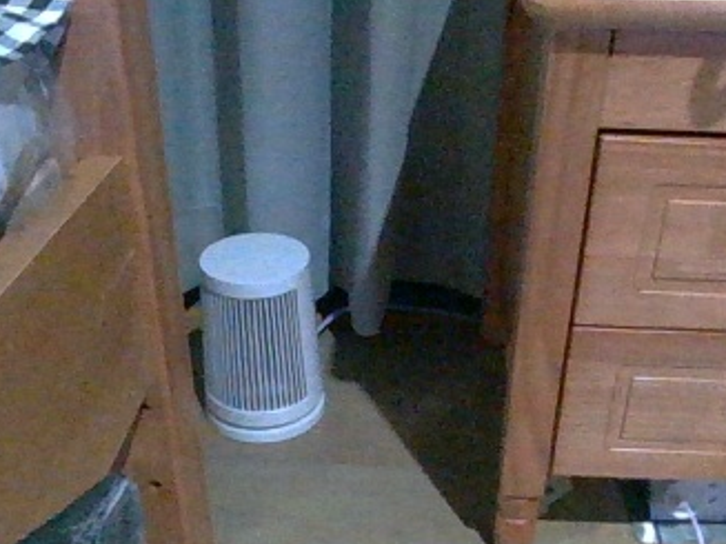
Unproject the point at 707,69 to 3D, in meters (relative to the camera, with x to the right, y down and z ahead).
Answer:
(0.216, -0.127, 0.552)

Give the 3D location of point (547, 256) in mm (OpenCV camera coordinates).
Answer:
(129, -11, 617)

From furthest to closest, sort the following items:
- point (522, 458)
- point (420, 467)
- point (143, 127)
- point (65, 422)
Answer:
1. point (420, 467)
2. point (522, 458)
3. point (143, 127)
4. point (65, 422)

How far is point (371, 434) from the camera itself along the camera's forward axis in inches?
37.66

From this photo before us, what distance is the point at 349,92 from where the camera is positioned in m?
0.956

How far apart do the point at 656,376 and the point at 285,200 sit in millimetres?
475

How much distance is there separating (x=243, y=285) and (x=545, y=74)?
41.0 cm

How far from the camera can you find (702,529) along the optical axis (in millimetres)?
818

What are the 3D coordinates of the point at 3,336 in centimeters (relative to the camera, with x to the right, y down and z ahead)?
(-16.2, 2.9, 40.6)

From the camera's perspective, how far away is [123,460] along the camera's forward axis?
59.1 centimetres

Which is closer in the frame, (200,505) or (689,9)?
(689,9)

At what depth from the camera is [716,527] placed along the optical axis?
2.691 ft

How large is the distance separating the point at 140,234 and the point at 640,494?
566 mm

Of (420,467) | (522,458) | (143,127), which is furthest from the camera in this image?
(420,467)

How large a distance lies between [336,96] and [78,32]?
1.534 feet

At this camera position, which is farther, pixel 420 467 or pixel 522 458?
pixel 420 467

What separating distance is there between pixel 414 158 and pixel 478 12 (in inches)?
6.76

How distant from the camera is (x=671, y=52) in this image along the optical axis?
550 millimetres

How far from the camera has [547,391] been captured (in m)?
0.677

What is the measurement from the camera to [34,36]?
46.6 cm

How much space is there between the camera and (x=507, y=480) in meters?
0.730

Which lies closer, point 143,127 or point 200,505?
point 143,127

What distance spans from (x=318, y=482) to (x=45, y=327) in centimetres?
49.7
